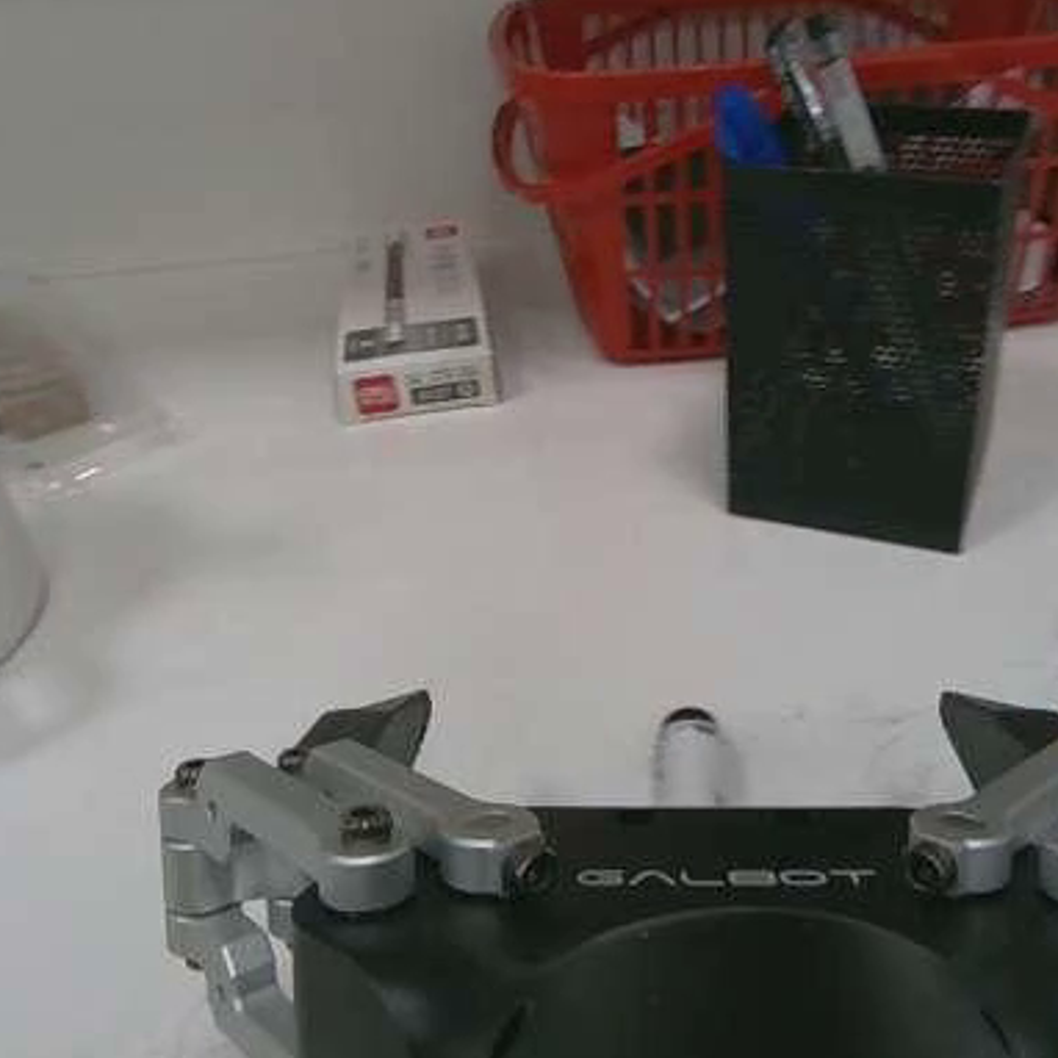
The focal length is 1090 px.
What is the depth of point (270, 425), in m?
0.399
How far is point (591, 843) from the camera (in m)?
0.134
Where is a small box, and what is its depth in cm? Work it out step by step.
Pixel: (411, 344)
Edges: (338, 331), (483, 310)
Size in pixels = √((483 - 338)² + (331 - 310)²) = 147 px
Actual size ≈ 5.6 cm
Distance = focal length · actual size / size in pixels = 1090 · 5.6 / 147 = 41.5 cm
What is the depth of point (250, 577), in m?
0.321
